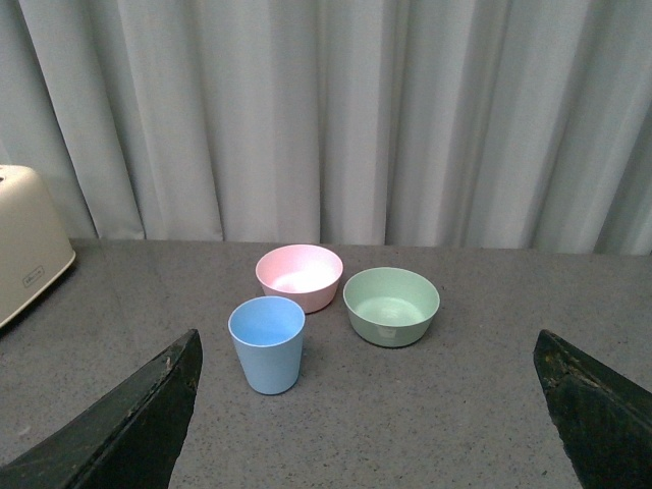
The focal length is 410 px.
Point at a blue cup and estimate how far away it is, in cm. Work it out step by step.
Location: (266, 325)
Opposite edges: (266, 296), (266, 393)
Size in pixels = 393 - 296 = 97 px
Physical size ~ 10.1 cm
Depth = focal length * physical size / size in pixels = 410 * 10.1 / 97 = 42.7 cm
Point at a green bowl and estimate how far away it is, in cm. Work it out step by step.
Location: (392, 303)
Opposite edges: (347, 307), (438, 307)
Size in pixels = 438 - 347 = 91 px
Physical size ~ 11.3 cm
Depth = focal length * physical size / size in pixels = 410 * 11.3 / 91 = 50.9 cm
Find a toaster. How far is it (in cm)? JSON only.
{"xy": [37, 254], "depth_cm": 55.5}
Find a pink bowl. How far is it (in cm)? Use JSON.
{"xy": [302, 274], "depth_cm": 61.0}
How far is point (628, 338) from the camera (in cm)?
50.8
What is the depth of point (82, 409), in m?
0.416
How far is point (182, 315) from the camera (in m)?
0.543
